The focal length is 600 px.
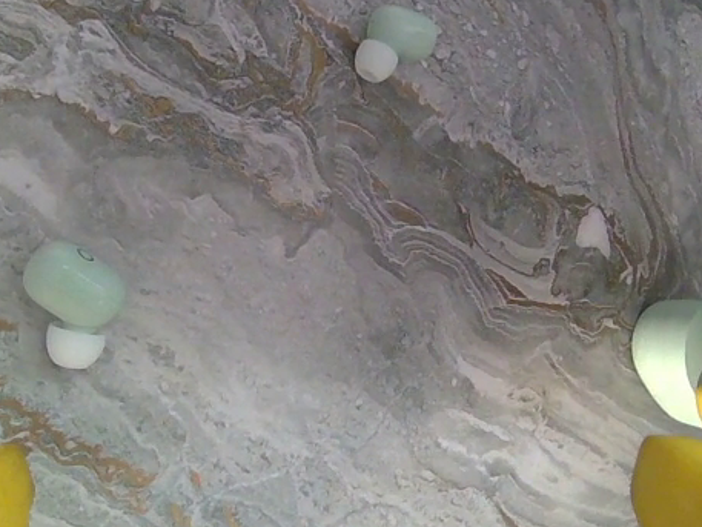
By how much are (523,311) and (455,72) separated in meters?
0.086

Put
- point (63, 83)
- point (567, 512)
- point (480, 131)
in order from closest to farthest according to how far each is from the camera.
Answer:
point (63, 83) → point (480, 131) → point (567, 512)

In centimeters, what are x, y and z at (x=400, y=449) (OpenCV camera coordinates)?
(1.5, 5.7, 18.7)

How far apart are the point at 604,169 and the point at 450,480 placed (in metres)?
0.136

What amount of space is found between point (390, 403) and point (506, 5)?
14.4 centimetres

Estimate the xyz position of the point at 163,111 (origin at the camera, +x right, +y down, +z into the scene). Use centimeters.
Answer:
(-4.7, -3.8, 14.7)

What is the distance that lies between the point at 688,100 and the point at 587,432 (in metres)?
0.159

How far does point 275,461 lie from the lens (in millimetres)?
164

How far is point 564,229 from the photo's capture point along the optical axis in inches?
9.08

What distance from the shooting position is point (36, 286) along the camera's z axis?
0.401 feet

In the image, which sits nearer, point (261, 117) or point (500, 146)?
point (261, 117)

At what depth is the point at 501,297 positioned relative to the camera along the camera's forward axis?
212 mm

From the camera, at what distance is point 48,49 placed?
0.432ft

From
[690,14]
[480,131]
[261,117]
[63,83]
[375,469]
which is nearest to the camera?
[63,83]

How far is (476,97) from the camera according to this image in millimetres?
206

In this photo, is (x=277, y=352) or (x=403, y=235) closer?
(x=277, y=352)

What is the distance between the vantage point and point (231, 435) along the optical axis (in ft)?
0.514

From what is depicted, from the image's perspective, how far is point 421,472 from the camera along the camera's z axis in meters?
0.192

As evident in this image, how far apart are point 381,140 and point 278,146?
1.39 inches

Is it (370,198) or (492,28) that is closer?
(370,198)

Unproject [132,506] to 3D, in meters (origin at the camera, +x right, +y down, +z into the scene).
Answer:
(-0.052, 0.058, 0.143)

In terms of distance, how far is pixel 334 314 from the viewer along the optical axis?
0.174 m
